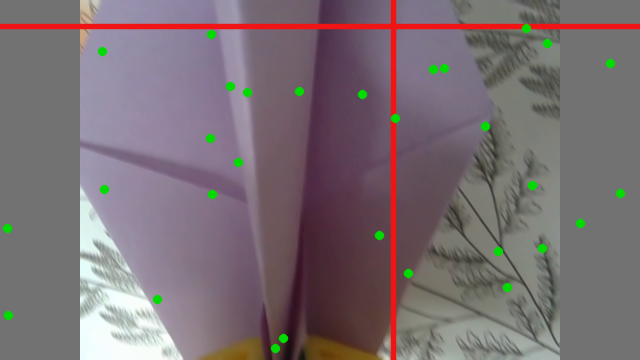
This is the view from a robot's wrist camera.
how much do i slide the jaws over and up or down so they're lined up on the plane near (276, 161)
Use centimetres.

Correction is 0.2 cm left and 5.4 cm up.

